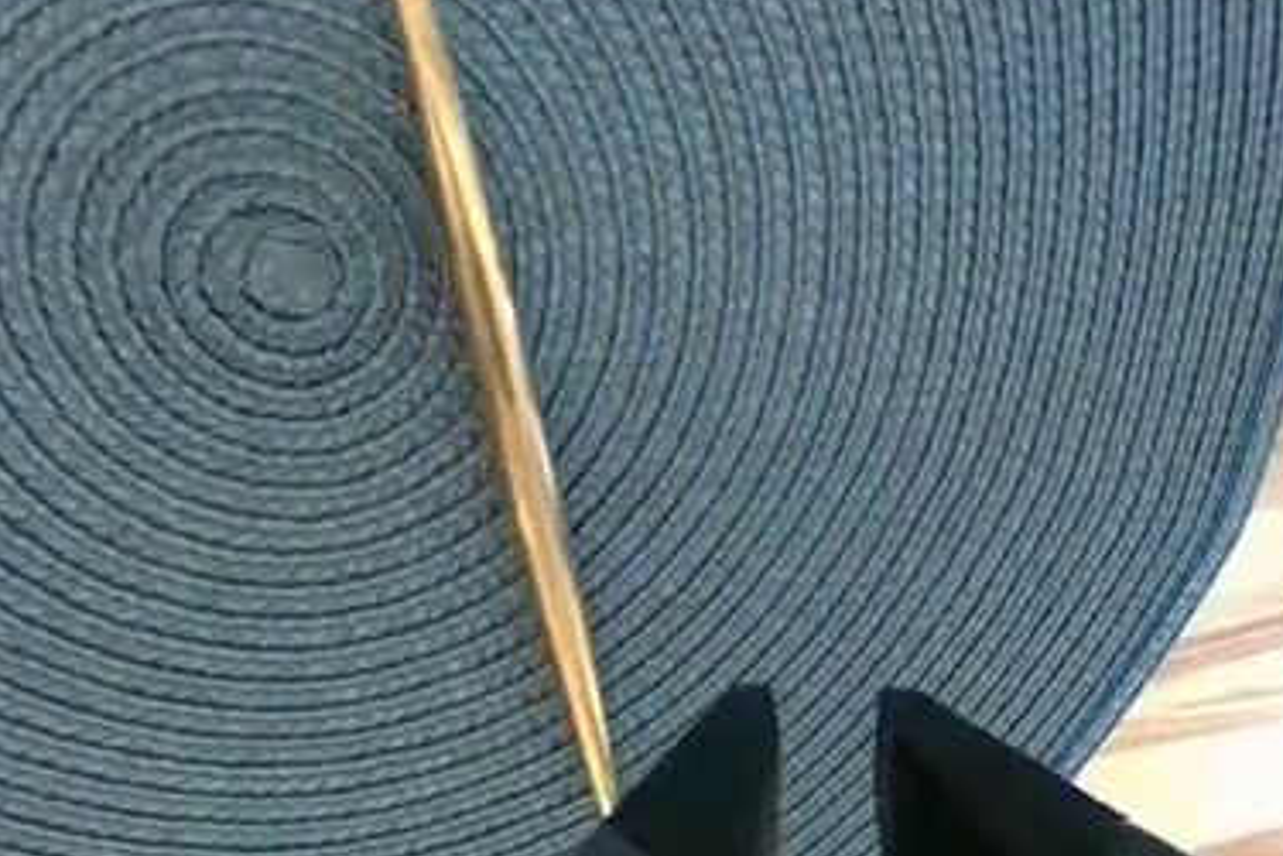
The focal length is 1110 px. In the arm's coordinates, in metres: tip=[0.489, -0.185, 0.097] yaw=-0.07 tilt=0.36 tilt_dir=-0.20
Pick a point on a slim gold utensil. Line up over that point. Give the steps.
Slim gold utensil: at (514, 426)
Going straight down, the gripper lands at: (624, 485)
Gap right in the image: about -0.017 m
Gap up in the image: about 0.012 m
Image right, in the arm's axes = (cos(yaw), sin(yaw)) = (cos(-0.07), sin(-0.07)) = (0.998, -0.070)
Image up, in the arm's axes = (-sin(yaw), cos(yaw)) = (0.070, 0.998)
Move = gap right * image right + gap up * image up = -0.017 * (0.998, -0.070) + 0.012 * (0.070, 0.998) = (-0.016, 0.013) m
New position = tip + move = (0.489, -0.185) + (-0.016, 0.013) = (0.473, -0.172) m
Distance to move = sqrt((-0.016)^2 + 0.013^2) = 0.021 m
Lined up already (within 0.02 m)? 0.021 >= 0.02, so no
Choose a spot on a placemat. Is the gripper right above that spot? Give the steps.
Placemat: at (152, 371)
Going straight down, the gripper lands at: (624, 485)
Gap right in the image: about -0.067 m
Gap up in the image: about 0.024 m
Image right, in the arm's axes = (cos(yaw), sin(yaw)) = (cos(-0.07), sin(-0.07)) = (0.998, -0.070)
Image up, in the arm's axes = (-sin(yaw), cos(yaw)) = (0.070, 0.998)
Move = gap right * image right + gap up * image up = -0.067 * (0.998, -0.070) + 0.024 * (0.070, 0.998) = (-0.065, 0.029) m
New position = tip + move = (0.489, -0.185) + (-0.065, 0.029) = (0.424, -0.156) m
Distance to move = sqrt((-0.065)^2 + 0.029^2) = 0.071 m
Lined up (within 0.02 m)? 0.071 >= 0.02, so no
